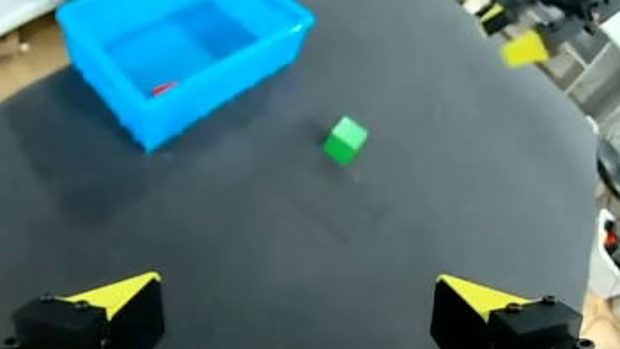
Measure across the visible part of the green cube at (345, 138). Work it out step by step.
Physical size ≈ 4.5 cm
Edges: (331, 160), (356, 123)
Size in pixels = √((356 - 331)² + (160 - 123)²) = 45 px
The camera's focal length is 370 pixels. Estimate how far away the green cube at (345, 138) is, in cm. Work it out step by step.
Depth = focal length · physical size / size in pixels = 370 · 4.5 / 45 = 37.0 cm
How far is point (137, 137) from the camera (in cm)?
31.7
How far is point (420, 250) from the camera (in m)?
0.35
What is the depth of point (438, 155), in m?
0.44
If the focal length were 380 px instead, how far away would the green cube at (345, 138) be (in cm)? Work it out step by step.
Depth = focal length · physical size / size in pixels = 380 · 4.5 / 45 = 38.0 cm
